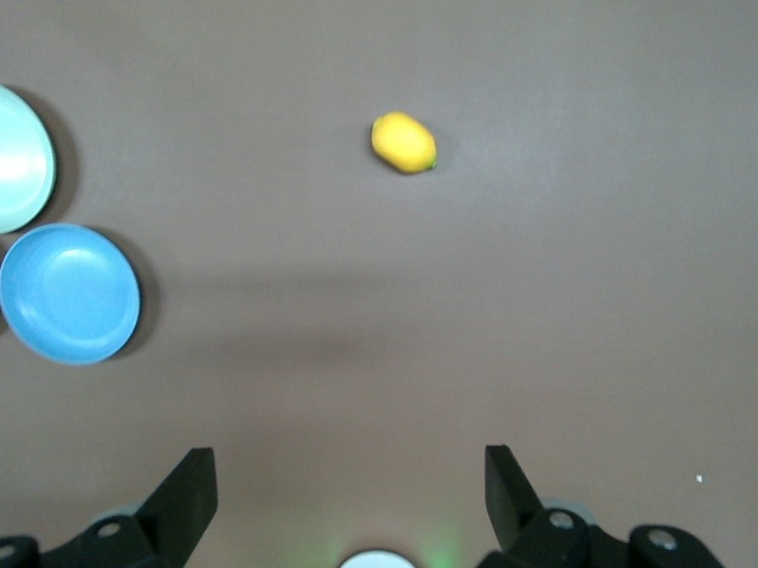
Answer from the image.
farther object (the yellow lemon | the blue plate @ (69, 294)) = blue plate
the yellow lemon width estimate (cm) = 6
measured depth of the mint-green plate @ (19, 155) (cm) = 62
the yellow lemon overall length (cm) = 9
